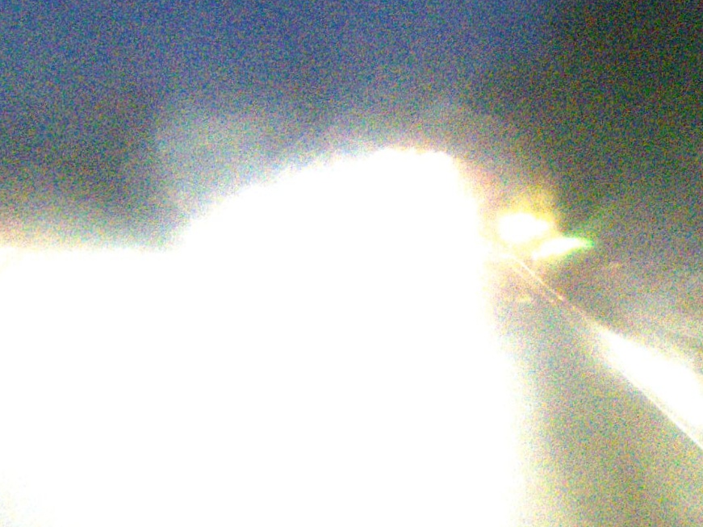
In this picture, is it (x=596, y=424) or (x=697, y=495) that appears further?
(x=596, y=424)

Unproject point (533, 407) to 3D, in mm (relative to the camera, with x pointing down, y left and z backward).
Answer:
(1312, -1746, -12377)

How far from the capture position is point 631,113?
1700 centimetres

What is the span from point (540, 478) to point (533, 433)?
6.69 ft

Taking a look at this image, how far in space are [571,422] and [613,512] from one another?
388cm

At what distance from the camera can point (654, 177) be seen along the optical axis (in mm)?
16961

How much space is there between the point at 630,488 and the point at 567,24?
4612cm

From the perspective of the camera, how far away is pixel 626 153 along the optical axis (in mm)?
17002

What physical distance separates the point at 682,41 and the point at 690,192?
74.7 inches

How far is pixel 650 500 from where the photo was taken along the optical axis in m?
7.72

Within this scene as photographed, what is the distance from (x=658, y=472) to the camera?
8.61m

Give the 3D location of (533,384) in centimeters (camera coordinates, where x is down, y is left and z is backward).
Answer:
(126, -198, -1410)

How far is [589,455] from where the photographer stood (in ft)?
31.3

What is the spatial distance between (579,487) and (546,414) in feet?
11.4

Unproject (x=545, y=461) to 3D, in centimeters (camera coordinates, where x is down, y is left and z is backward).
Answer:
(133, -136, -910)

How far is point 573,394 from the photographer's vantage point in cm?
1336

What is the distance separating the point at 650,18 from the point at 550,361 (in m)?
4.54

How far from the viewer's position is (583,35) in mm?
43720

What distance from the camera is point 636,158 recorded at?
1707cm
